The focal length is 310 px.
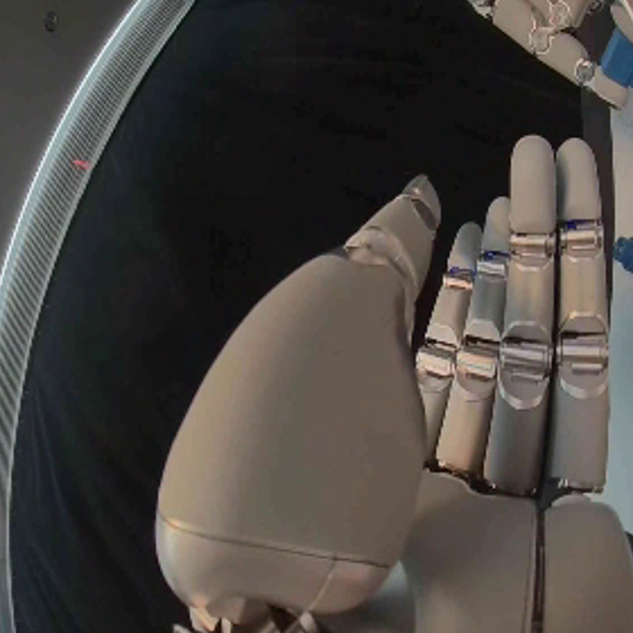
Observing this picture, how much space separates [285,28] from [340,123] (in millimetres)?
390

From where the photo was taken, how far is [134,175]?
89.4 centimetres

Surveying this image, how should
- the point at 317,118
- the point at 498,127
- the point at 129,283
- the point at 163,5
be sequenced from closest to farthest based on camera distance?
the point at 498,127
the point at 317,118
the point at 129,283
the point at 163,5

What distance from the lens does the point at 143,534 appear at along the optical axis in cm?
66.2

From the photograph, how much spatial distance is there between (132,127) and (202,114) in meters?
0.385

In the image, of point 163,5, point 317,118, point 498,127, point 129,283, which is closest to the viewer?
point 498,127

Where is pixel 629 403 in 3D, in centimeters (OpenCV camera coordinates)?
(20.2, 5.2, 13.0)

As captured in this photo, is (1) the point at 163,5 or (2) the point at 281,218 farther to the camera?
(1) the point at 163,5

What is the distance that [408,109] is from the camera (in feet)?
1.915

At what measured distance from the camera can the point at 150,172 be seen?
2.822 ft

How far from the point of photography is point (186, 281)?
2.388ft

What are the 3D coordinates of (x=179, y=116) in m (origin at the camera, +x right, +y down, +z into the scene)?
(-0.456, -0.493, 0.862)

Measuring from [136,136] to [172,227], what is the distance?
0.439 metres

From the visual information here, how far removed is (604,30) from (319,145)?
1.870ft

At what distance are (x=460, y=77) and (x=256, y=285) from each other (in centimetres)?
58.5

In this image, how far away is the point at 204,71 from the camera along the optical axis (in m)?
0.864

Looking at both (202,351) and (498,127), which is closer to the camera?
(498,127)

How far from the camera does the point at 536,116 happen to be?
0.473m

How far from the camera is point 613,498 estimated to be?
0.403 feet

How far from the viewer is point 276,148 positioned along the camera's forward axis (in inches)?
27.27

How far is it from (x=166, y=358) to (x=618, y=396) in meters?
0.814

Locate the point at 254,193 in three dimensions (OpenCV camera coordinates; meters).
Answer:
(-0.150, -0.226, 0.694)
